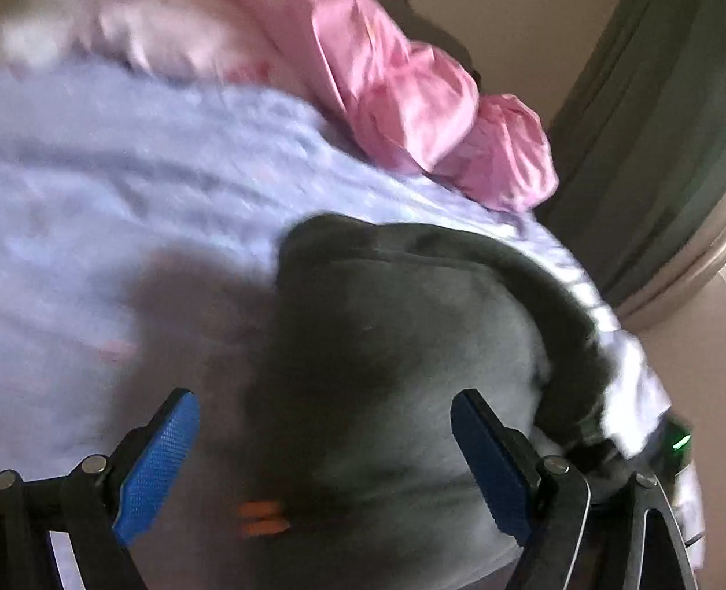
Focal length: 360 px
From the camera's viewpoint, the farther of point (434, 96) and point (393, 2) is point (393, 2).
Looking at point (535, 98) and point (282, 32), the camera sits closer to point (282, 32).
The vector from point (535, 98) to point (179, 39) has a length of 1990 millimetres.
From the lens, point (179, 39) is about 356 millimetres away.
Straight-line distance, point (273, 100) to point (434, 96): 255 millimetres.
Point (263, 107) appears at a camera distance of 384 millimetres.
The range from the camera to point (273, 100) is 402 millimetres.
